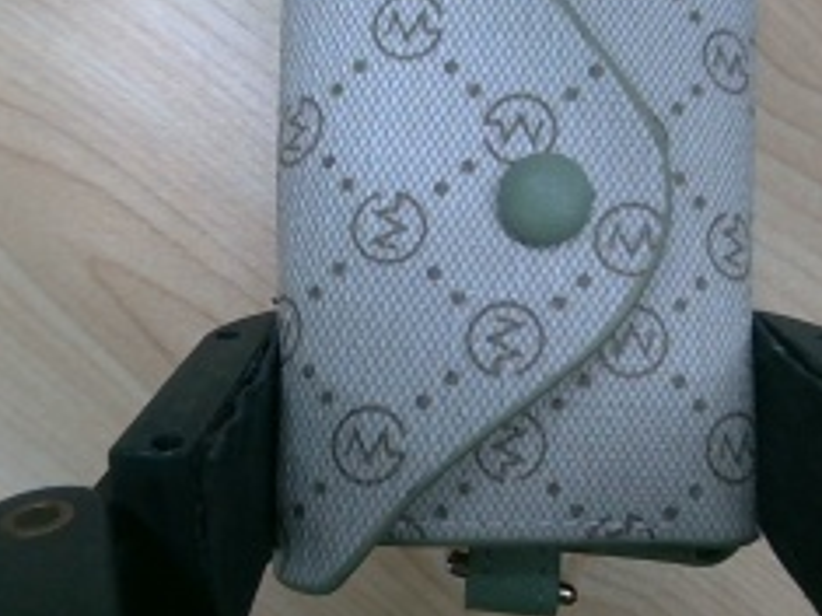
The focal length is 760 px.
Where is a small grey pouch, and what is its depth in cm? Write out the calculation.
Position in the image: (515, 225)
Opposite edges: (281, 243), (746, 243)
Size in the image = 746 - 281 = 465 px
Actual size ≈ 5.1 cm
Depth = focal length * actual size / size in the image = 760 * 5.1 / 465 = 8.3 cm
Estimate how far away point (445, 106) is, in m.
0.078
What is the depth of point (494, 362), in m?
0.077
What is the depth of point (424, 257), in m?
0.077
